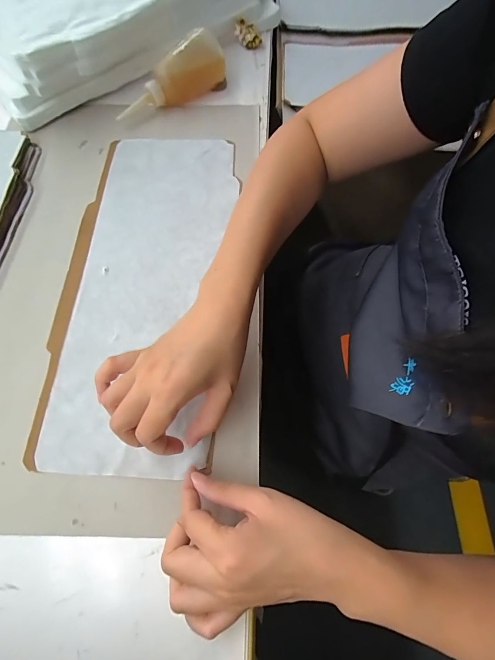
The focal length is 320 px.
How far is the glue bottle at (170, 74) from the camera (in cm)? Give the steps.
Edge pixels: (117, 120), (214, 35)
Real size ≈ 18.4 cm
Apparent size = √((214 - 117)² + (120 - 35)²) = 129 px
Depth = focal length × real size / apparent size = 320 × 18.4 / 129 = 45.6 cm
